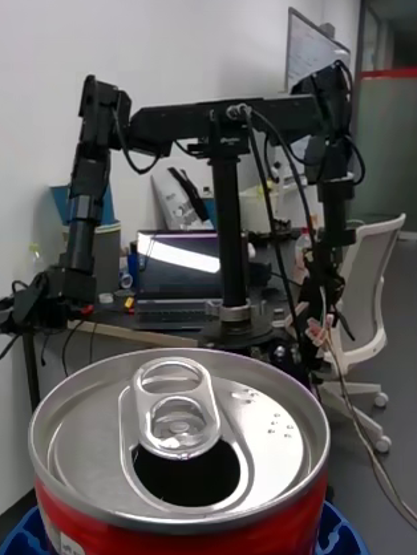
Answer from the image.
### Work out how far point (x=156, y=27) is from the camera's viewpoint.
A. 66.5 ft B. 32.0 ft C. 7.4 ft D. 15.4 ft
C

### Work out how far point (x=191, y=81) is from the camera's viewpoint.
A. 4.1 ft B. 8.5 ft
B

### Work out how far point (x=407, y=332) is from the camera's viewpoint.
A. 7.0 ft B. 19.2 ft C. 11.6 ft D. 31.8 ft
C

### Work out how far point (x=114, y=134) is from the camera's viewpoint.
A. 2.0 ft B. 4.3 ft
A

